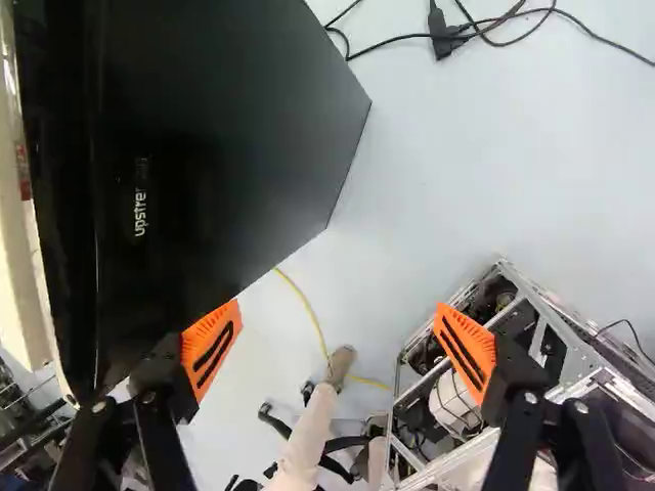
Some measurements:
Comparing how far the surface at (270, 406) and the surface at (506, 222) are from the camera, the nearer is the surface at (506, 222).
The distance between the lens and the surface at (435, 358) is 85.1 cm.
The distance from the camera to the surface at (133, 400) is 10.1 cm.
